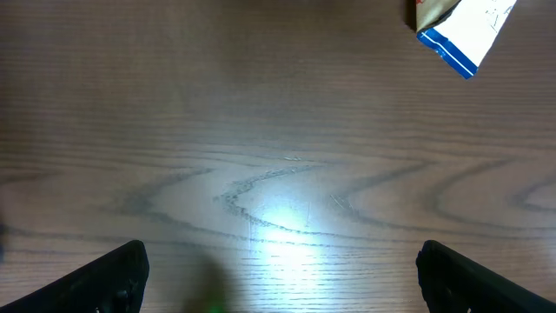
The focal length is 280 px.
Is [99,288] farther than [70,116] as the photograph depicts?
No

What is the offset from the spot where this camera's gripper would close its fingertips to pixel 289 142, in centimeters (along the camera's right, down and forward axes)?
(1.0, -4.8, 17.8)

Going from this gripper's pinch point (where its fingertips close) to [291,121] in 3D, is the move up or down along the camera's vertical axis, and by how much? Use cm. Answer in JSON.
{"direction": "up", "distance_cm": 6.8}

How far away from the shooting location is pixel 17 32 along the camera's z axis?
23.8 centimetres

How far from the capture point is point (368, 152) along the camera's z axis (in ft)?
0.919

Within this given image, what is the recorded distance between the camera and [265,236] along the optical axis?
29.5cm

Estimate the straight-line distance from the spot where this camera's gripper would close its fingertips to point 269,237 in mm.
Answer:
207

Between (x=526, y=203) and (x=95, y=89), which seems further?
(x=526, y=203)

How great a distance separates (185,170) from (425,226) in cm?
25.8

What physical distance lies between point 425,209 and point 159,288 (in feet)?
0.974

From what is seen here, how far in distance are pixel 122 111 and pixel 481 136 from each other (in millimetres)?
350

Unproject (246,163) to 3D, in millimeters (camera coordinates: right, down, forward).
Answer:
(-33, 7, 276)

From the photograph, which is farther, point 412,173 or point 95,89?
point 412,173

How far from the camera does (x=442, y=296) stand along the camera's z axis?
8.2cm

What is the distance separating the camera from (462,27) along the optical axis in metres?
0.228

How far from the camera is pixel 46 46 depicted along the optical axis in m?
0.241

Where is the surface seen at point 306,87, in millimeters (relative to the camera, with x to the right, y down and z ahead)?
(24, -65, 262)

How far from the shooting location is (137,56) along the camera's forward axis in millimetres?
247

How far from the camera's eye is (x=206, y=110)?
0.859 feet

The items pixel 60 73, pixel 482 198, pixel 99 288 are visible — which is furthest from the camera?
pixel 482 198

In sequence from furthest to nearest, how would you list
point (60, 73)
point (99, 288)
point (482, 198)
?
point (482, 198) → point (60, 73) → point (99, 288)

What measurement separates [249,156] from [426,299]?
20.4cm

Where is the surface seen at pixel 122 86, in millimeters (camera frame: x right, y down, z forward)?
(-142, -64, 252)

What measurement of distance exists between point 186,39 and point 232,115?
0.076 metres

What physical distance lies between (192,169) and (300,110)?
4.66 inches

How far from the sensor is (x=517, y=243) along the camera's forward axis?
1.028 ft

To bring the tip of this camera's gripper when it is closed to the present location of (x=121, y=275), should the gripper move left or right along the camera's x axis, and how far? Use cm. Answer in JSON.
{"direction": "left", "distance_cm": 4.4}
